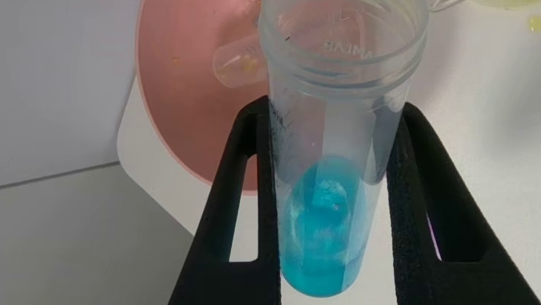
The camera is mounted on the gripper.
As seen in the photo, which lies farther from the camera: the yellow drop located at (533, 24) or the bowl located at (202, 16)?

The bowl

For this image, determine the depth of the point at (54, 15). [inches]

Approx. 12.3 in

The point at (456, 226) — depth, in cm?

Approx. 8.8 cm

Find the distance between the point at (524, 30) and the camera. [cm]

Approx. 24.1 cm

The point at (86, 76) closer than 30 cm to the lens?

No

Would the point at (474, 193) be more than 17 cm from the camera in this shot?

Yes

